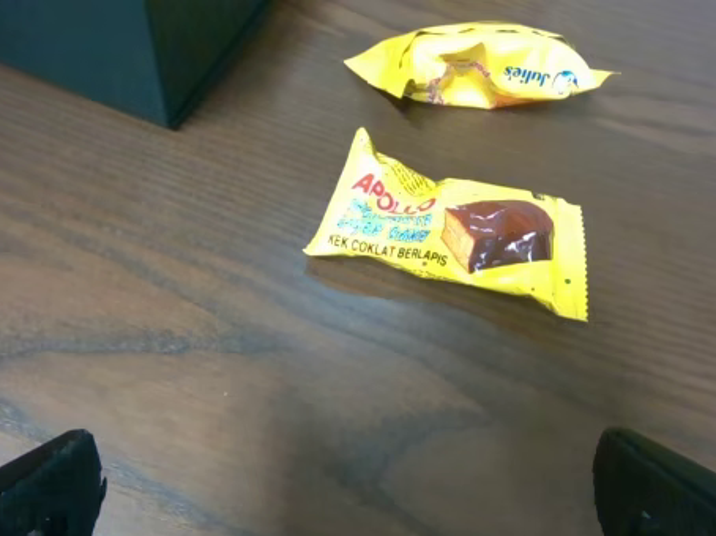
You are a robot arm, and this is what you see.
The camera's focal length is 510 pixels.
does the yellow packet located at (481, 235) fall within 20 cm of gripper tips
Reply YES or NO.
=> YES.
